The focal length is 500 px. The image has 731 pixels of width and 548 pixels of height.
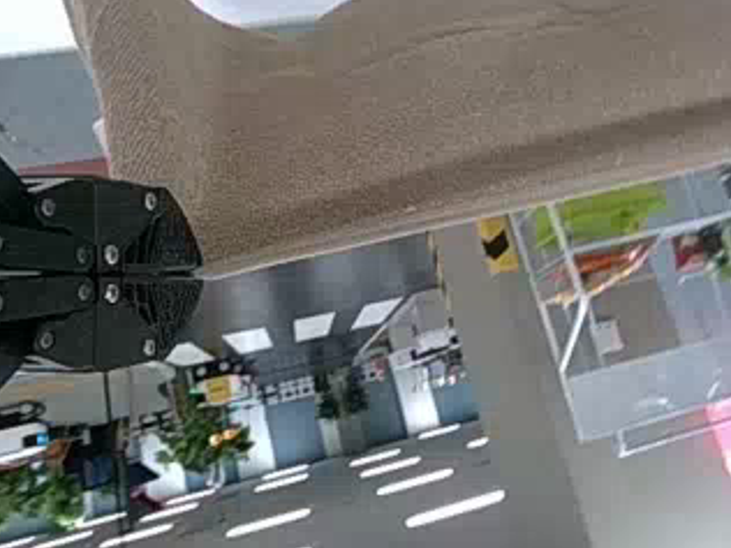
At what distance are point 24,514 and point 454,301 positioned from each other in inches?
367.92

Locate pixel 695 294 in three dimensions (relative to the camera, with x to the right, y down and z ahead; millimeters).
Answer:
(1354, 86, 2040)

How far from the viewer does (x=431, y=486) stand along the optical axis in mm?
7496

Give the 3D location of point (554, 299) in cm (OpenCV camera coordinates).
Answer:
(57.3, 7.7, 152.1)

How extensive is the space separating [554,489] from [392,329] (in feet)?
20.883

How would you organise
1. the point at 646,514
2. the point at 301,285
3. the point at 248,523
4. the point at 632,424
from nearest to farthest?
the point at 632,424 → the point at 646,514 → the point at 301,285 → the point at 248,523

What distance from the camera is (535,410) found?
80.90 inches

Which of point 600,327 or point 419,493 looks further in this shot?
point 419,493

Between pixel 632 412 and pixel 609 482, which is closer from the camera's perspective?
pixel 632 412

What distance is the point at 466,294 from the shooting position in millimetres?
2510

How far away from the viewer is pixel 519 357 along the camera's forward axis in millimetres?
2094

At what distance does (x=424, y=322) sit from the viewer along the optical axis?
712.5 cm

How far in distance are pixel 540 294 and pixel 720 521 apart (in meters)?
1.218

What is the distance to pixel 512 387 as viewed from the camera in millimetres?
2215

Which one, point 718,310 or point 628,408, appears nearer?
point 628,408

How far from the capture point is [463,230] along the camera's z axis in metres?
2.378

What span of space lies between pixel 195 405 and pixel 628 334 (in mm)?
7477

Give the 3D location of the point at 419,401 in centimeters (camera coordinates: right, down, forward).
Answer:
(137.4, 322.1, 1272.6)

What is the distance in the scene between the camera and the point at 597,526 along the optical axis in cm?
185.4

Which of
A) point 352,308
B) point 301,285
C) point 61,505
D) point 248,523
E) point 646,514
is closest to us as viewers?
point 646,514

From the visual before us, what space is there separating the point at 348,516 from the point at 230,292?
398.0 centimetres

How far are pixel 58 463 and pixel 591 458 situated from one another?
9.719 metres

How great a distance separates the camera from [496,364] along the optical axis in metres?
2.327
